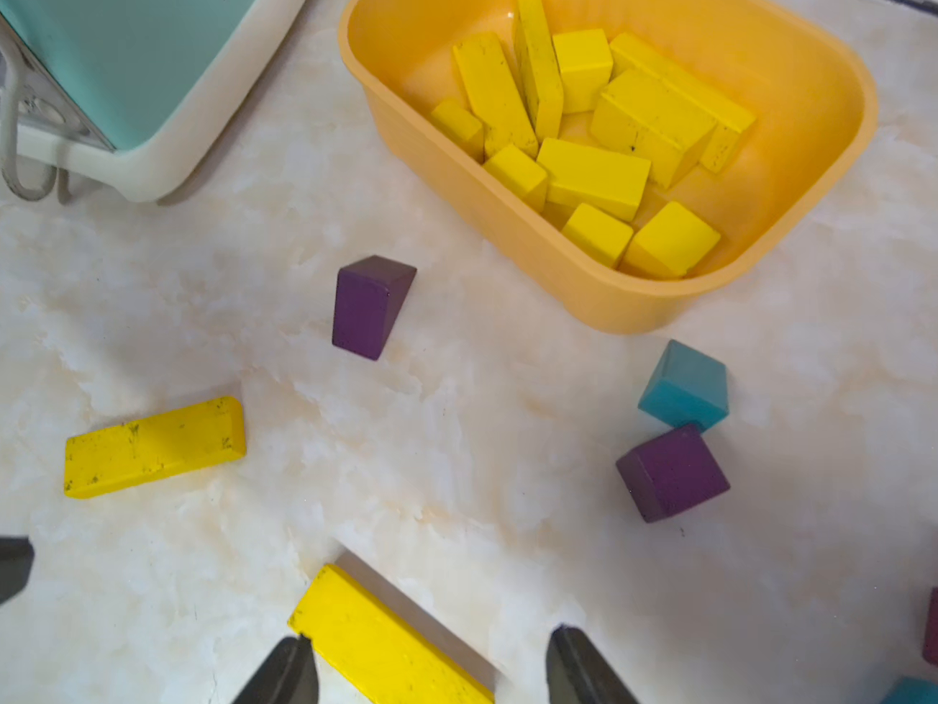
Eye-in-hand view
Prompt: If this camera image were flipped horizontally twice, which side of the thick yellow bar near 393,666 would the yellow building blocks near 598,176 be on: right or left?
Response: right

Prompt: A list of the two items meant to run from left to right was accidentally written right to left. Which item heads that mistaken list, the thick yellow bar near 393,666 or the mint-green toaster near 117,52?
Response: the thick yellow bar

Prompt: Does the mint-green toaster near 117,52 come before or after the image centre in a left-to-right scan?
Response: before

